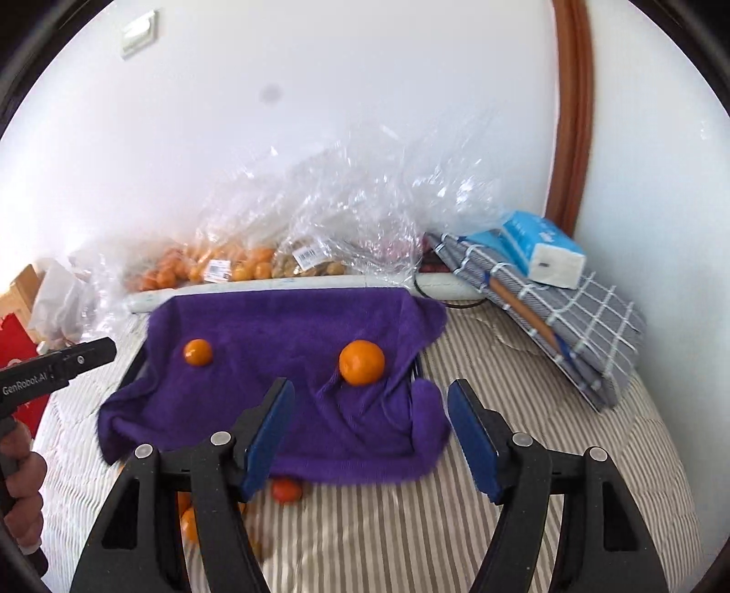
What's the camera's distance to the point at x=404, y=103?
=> approximately 0.355 meters
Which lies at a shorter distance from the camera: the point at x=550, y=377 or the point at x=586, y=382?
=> the point at x=586, y=382
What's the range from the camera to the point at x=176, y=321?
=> approximately 0.314 meters
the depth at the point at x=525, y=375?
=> approximately 0.264 meters
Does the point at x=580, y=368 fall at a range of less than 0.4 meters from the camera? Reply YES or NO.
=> YES
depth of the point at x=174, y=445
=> approximately 0.176 meters
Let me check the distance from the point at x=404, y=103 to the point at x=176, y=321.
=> approximately 0.470 meters
